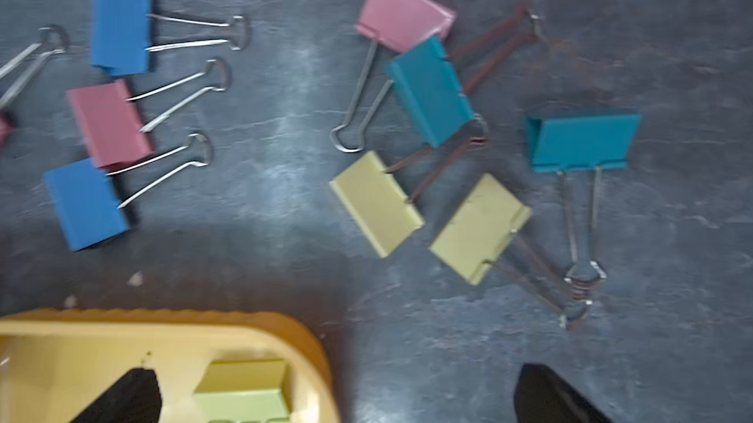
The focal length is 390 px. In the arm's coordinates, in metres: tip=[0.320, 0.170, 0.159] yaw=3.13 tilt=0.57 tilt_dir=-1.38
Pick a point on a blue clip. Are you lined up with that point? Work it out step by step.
Blue clip: at (424, 76)
Going straight down, the gripper lands at: (363, 284)
Offset right in the picture ≈ 0.035 m
Offset up in the picture ≈ 0.113 m
Picture right, in the arm's axes = (cos(yaw), sin(yaw)) = (cos(3.13), sin(3.13)) = (-1.000, 0.012)
Picture up, in the arm's axes = (-sin(yaw), cos(yaw)) = (-0.012, -1.000)
Move = offset right · picture right + offset up · picture up = 0.035 · (-1.000, 0.012) + 0.113 · (-0.012, -1.000) = (-0.036, -0.113) m
New position = tip + move = (0.320, 0.170) + (-0.036, -0.113) = (0.284, 0.057) m
Distance to move = √((-0.036)² + (-0.113)²) = 0.119 m
Lined up (within 0.02 m)? 0.119 ≥ 0.02, so no
